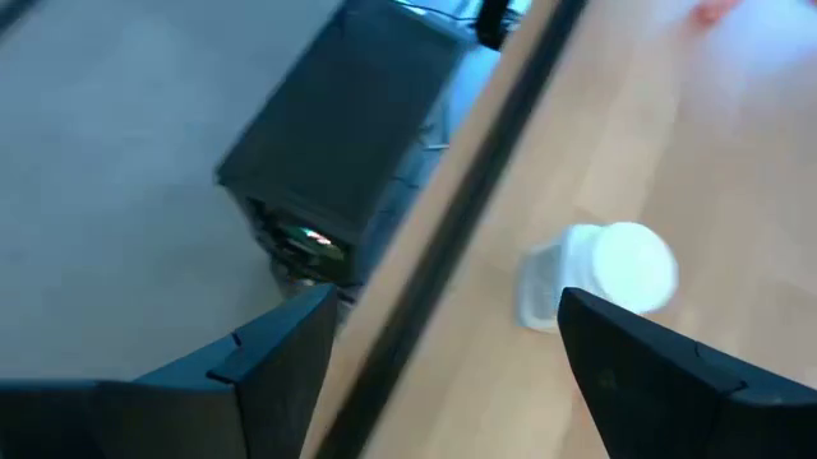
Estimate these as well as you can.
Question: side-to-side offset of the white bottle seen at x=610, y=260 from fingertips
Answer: right by 2.8 in

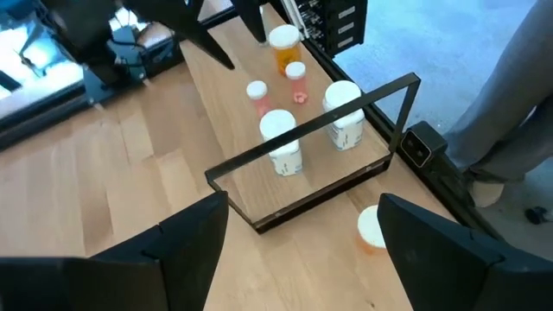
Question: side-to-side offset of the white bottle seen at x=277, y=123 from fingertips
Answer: left by 0.5 in

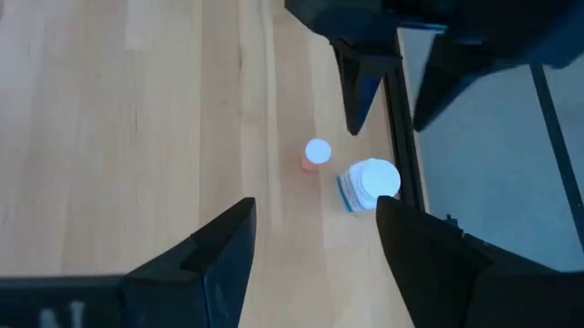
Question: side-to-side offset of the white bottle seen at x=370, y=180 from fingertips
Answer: right by 2.4 in

